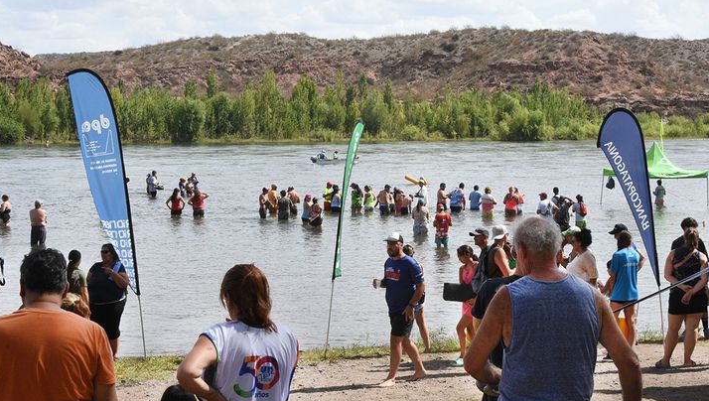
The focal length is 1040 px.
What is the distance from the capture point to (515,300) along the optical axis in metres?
4.08

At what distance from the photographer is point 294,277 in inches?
839

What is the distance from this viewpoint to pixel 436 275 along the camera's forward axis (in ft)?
69.4

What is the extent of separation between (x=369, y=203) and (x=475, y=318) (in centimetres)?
2944

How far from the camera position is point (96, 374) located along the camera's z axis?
423cm

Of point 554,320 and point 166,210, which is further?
point 166,210

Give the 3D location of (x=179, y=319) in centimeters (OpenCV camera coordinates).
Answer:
(-271, 184, 1610)

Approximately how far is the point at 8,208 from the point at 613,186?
1885 cm

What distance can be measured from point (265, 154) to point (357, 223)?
46723 mm

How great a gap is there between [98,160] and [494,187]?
114 ft

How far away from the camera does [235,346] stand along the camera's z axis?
4.12m

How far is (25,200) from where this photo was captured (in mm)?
40368

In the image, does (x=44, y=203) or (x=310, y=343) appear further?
(x=44, y=203)

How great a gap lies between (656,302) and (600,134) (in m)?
6.27

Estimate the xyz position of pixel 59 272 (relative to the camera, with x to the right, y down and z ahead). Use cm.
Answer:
(-120, 29, 424)

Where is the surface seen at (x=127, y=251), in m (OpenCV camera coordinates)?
(-2.41, 0.54, 11.06)

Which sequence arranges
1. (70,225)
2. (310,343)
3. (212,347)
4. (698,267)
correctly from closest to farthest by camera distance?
(212,347), (698,267), (310,343), (70,225)

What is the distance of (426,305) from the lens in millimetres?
17014

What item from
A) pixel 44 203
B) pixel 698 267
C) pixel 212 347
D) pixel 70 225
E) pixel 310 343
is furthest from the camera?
pixel 44 203

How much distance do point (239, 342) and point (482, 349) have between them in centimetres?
97

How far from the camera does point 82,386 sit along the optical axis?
4.19 meters

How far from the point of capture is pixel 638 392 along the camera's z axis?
4183 millimetres
